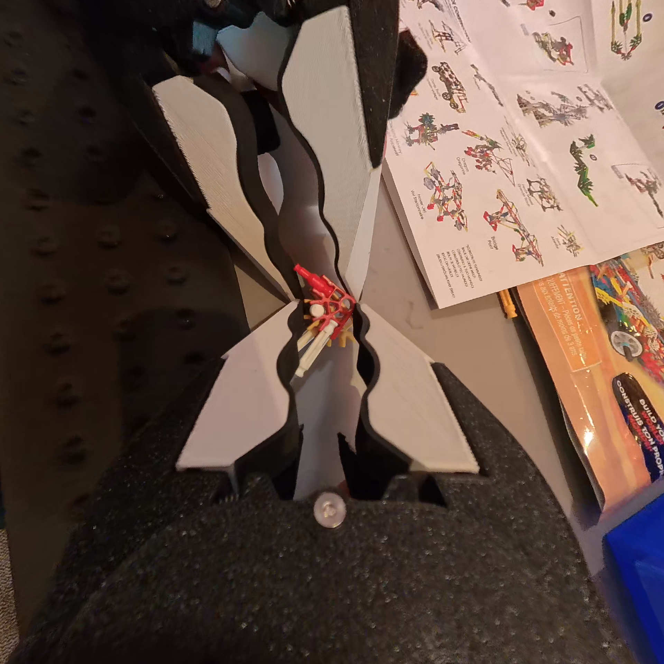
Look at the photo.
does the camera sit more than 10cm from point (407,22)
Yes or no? Yes.
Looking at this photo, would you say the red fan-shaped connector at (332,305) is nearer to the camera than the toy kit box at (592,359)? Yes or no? Yes.
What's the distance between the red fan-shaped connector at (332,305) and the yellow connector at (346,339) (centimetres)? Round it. 2cm.
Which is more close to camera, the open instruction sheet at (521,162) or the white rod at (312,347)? The white rod.
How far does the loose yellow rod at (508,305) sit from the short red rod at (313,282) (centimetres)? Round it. 14cm.
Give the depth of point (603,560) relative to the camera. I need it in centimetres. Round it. 18cm.
